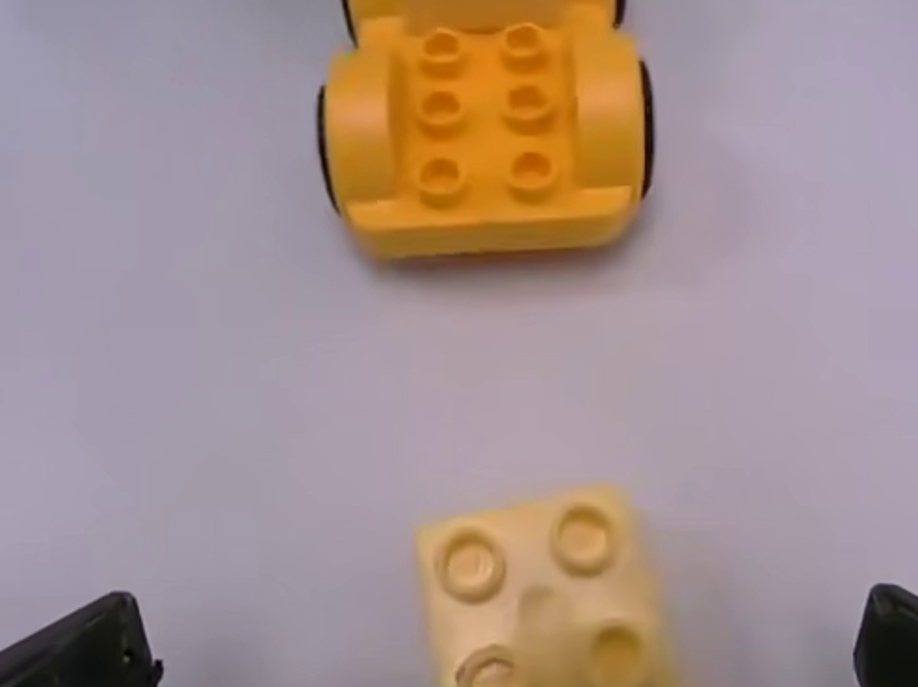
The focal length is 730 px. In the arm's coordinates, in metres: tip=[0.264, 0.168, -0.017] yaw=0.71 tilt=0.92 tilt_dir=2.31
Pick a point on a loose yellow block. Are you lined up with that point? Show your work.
Loose yellow block: at (543, 617)
Where the gripper would land if lowered straight down: (504, 636)
Error right in the picture ≈ 0.005 m
Error up in the picture ≈ 0.002 m
Picture right, in the arm's axes = (cos(yaw), sin(yaw)) = (cos(0.71), sin(0.71)) = (0.758, 0.652)
Picture up, in the arm's axes = (-sin(yaw), cos(yaw)) = (-0.652, 0.758)
Move = error right × picture right + error up × picture up = 0.005 × (0.758, 0.652) + 0.002 × (-0.652, 0.758) = (0.002, 0.005) m
Goal = tip + move = (0.264, 0.168) + (0.002, 0.005) = (0.266, 0.173) m
Distance to move = √(0.002² + 0.005²) = 0.005 m
Lined up (within 0.02 m)? 0.005 < 0.02, so yes
